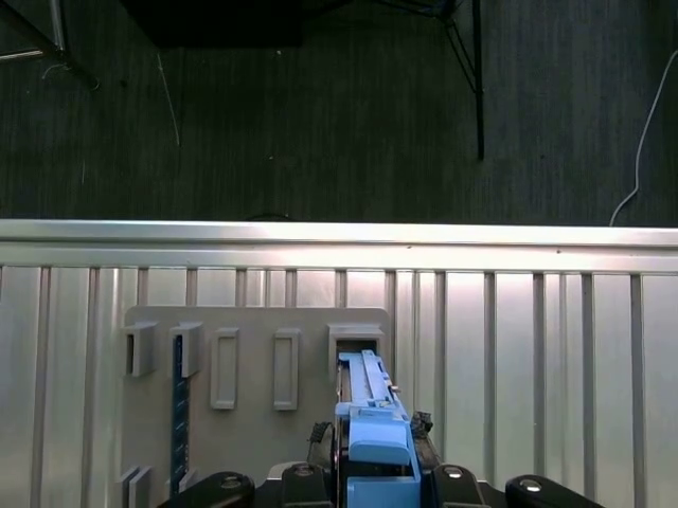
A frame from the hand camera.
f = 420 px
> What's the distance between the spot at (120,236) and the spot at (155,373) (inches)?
4.4
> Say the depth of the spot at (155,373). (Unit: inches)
12.6
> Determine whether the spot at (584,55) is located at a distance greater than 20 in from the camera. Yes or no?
Yes.
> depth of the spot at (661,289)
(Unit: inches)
13.2
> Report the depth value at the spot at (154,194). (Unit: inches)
44.3
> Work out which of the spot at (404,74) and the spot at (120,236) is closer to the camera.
spot at (120,236)
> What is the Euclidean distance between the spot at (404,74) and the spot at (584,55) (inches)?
19.7
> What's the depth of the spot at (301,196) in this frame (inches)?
43.9
